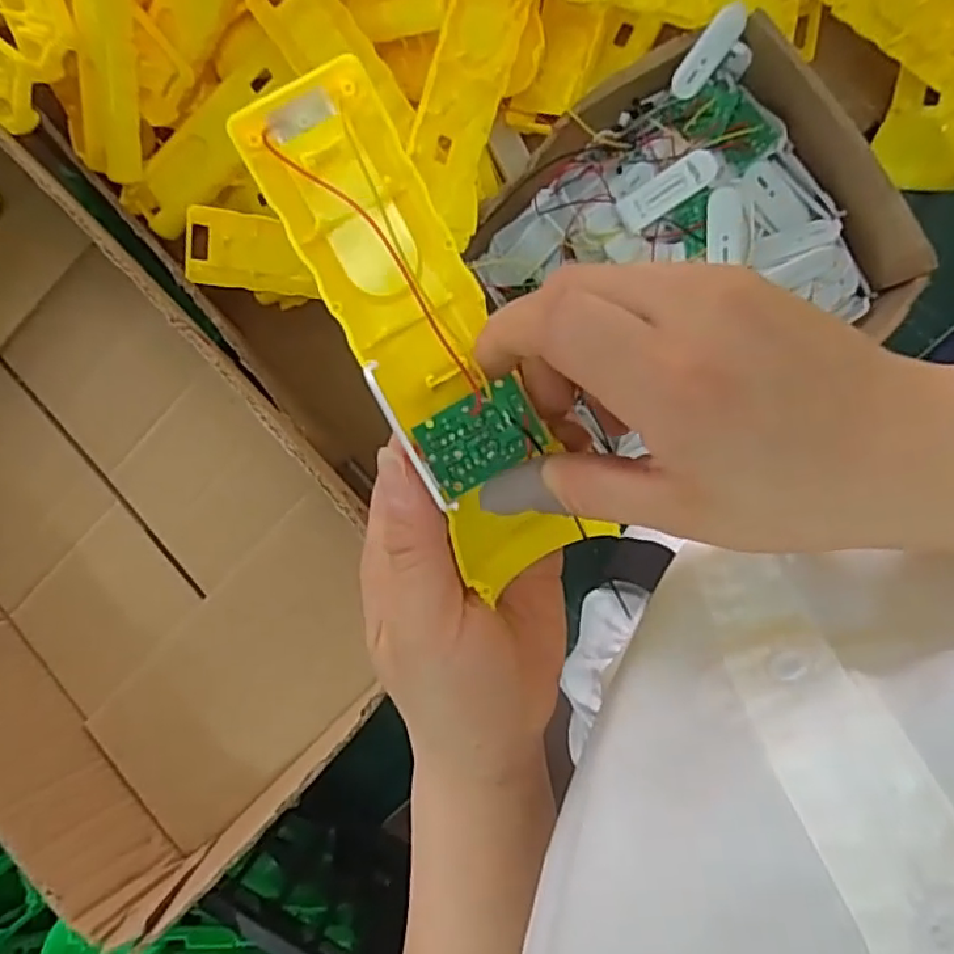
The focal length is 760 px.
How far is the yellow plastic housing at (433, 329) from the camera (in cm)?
23.5
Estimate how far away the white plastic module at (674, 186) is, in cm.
42.8
